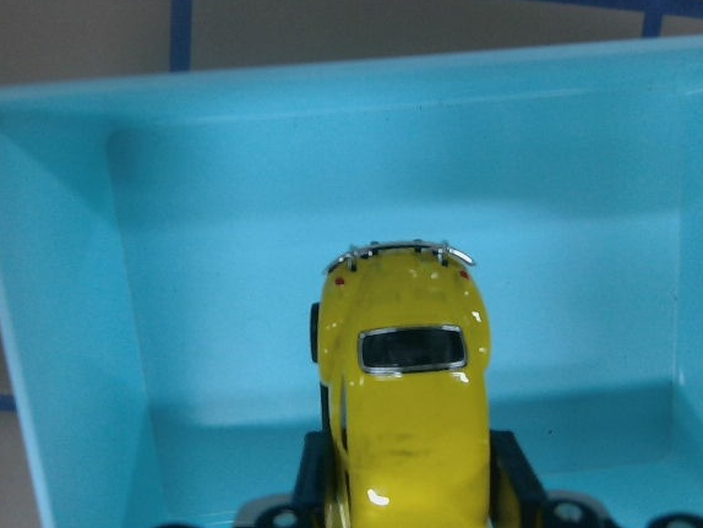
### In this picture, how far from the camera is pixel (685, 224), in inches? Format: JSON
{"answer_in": 11.9}

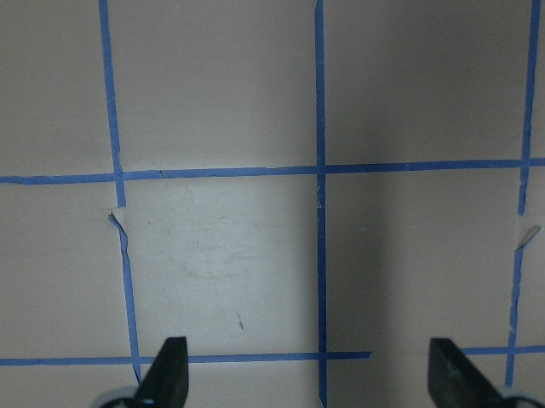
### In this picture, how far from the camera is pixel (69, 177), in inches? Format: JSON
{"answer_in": 18.6}

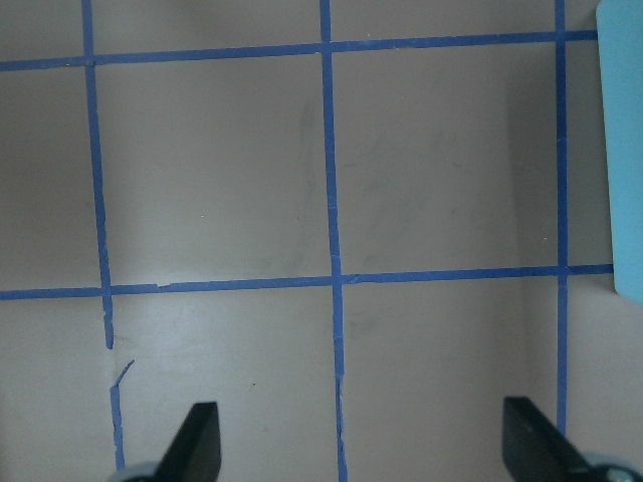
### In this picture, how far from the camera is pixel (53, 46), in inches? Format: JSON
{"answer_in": 18.7}

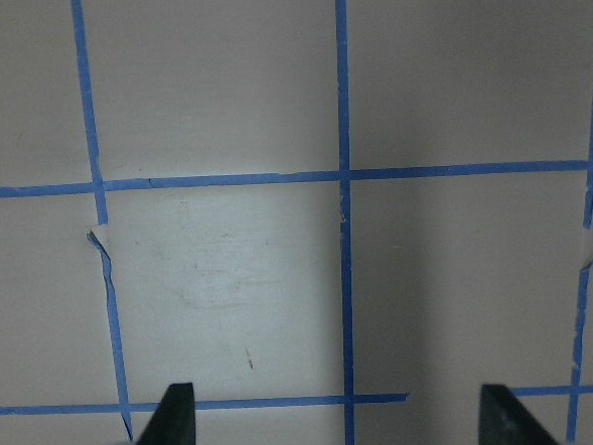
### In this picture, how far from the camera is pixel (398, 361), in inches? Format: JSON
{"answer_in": 19.3}

